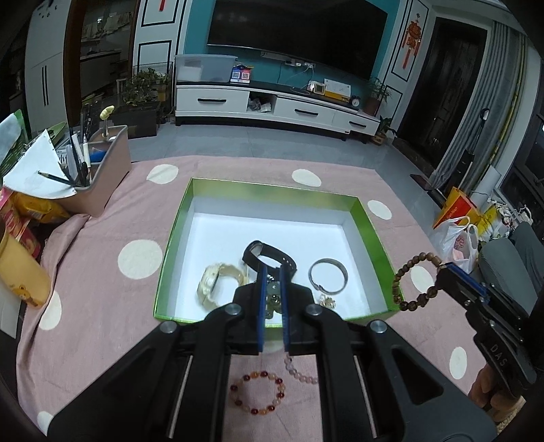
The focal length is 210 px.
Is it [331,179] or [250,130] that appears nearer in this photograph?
[331,179]

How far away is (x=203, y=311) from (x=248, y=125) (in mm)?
1794

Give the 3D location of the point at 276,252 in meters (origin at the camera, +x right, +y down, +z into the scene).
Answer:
(0.007, 0.053, 0.297)

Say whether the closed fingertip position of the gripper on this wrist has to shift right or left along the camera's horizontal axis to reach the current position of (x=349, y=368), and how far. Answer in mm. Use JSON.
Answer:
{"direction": "right", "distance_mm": 23}

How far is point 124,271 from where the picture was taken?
23.1 centimetres

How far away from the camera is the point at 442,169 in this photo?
5.549ft

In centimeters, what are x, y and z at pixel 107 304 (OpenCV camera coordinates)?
(-21.5, 11.6, 19.0)

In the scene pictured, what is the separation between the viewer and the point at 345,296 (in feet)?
0.908

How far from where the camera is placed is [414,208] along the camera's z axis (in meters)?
1.399

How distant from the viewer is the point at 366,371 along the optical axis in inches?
2.08

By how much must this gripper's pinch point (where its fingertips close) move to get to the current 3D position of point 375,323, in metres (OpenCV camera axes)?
(0.039, 0.006, -0.066)

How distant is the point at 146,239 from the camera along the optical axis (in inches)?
10.91

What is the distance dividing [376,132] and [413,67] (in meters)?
1.129

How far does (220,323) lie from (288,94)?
1.835 m

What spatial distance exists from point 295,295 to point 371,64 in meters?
2.486

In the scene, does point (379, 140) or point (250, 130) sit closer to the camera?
point (250, 130)

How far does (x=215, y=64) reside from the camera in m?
1.265

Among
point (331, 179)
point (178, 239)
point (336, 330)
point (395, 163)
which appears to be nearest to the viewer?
point (336, 330)

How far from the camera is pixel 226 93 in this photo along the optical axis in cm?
144.1

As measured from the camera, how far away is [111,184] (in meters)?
0.309

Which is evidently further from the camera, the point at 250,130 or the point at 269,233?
the point at 250,130

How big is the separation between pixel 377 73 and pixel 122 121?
8.387ft

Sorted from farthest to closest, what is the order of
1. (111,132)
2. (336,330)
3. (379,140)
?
(379,140) > (111,132) > (336,330)

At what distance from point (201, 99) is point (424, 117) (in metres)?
2.860

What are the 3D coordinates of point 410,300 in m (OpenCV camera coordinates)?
(0.245, 0.151, 0.288)

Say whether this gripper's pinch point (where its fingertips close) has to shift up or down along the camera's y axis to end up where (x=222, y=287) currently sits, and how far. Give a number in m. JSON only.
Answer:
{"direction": "down", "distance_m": 0.057}

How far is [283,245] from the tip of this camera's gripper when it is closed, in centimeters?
19.7
